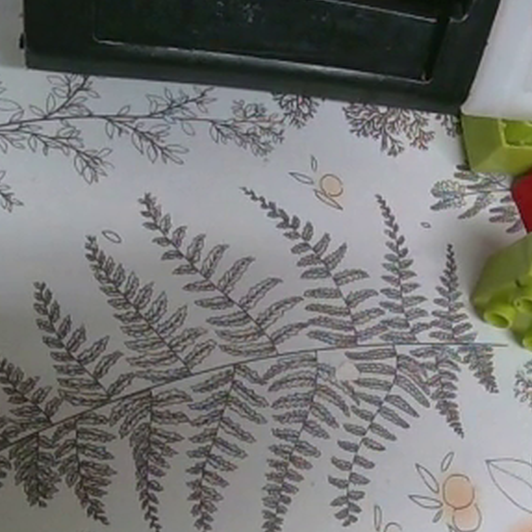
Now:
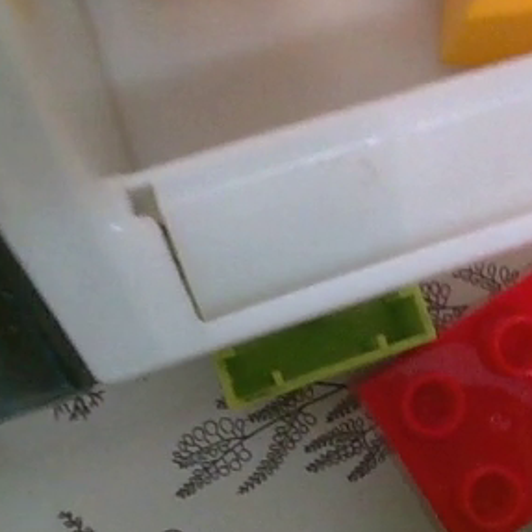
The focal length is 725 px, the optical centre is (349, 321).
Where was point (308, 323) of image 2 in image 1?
out of view
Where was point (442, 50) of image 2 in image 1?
out of view
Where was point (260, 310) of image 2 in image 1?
out of view
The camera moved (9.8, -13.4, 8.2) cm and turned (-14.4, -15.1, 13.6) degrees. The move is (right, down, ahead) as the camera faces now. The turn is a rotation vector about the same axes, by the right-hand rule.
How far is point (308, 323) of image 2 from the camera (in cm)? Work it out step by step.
Same point in image 1: out of view, so can't triangulate
Depth by eye ≈ 10.5 cm
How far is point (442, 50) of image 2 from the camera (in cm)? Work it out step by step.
Same point in image 1: out of view, so can't triangulate
Depth by eye ≈ 12.8 cm
